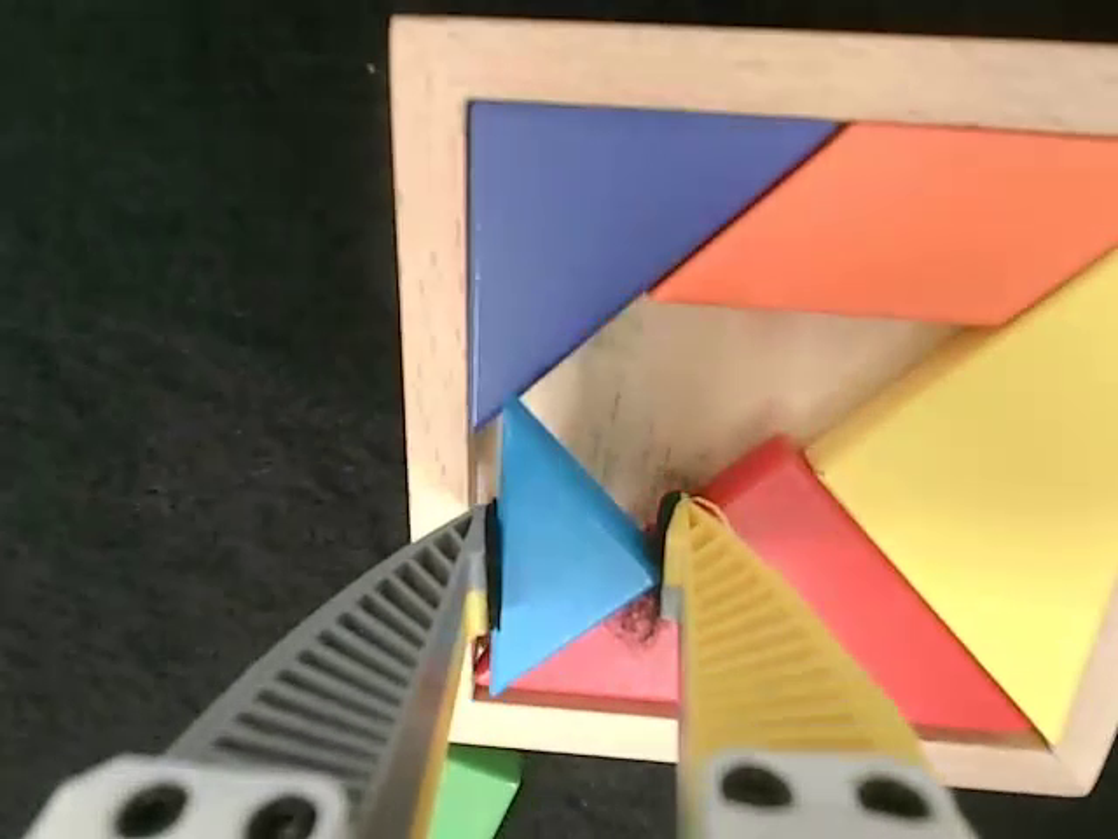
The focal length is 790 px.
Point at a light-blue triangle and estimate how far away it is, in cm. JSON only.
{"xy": [551, 586], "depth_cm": 12.3}
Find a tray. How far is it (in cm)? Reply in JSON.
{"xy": [428, 263], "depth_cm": 11.2}
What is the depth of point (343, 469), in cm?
13.1
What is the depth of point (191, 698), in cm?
15.2
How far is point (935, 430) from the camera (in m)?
0.12
